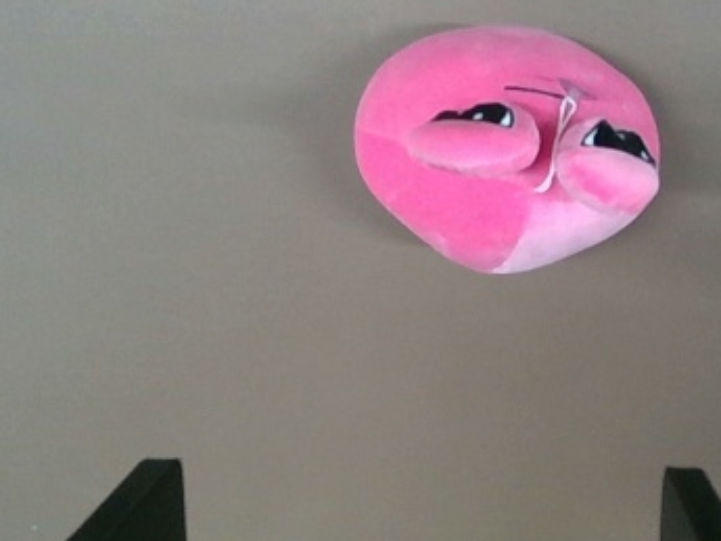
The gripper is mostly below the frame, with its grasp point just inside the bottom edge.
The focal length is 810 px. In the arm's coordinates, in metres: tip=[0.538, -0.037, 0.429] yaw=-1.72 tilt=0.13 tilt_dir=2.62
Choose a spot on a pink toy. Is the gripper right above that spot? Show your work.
Pink toy: pixel (506, 140)
Spot straight below the gripper: (480, 216)
Offset right in the image ≈ 0.016 m
Offset up in the image ≈ 0.048 m
Image right, in the arm's axes = (cos(yaw), sin(yaw)) = (cos(-1.72), sin(-1.72)) = (-0.149, -0.989)
Image up, in the arm's axes = (-sin(yaw), cos(yaw)) = (0.989, -0.149)
Move = offset right * image right + offset up * image up = 0.016 * (-0.149, -0.989) + 0.048 * (0.989, -0.149) = (0.045, -0.023) m
Goal = tip + move = (0.538, -0.037) + (0.045, -0.023) = (0.583, -0.060) m
Distance to move = sqrt(0.045^2 + (-0.023)^2) = 0.051 m
Lined up (within 0.02 m)? 0.051 >= 0.02, so no
